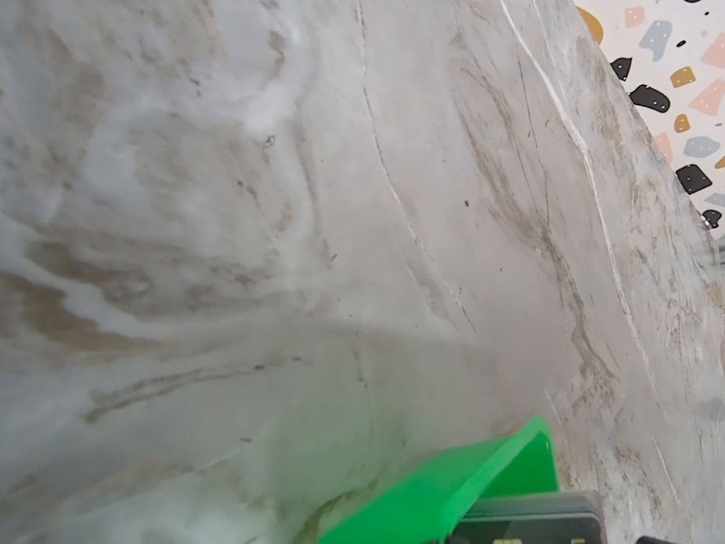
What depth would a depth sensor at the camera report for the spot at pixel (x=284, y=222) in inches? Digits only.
6.1

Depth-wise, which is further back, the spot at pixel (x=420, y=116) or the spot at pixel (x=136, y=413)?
spot at pixel (x=420, y=116)

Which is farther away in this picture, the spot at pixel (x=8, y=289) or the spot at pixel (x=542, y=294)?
spot at pixel (x=542, y=294)

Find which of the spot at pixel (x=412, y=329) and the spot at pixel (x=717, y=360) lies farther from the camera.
spot at pixel (x=717, y=360)

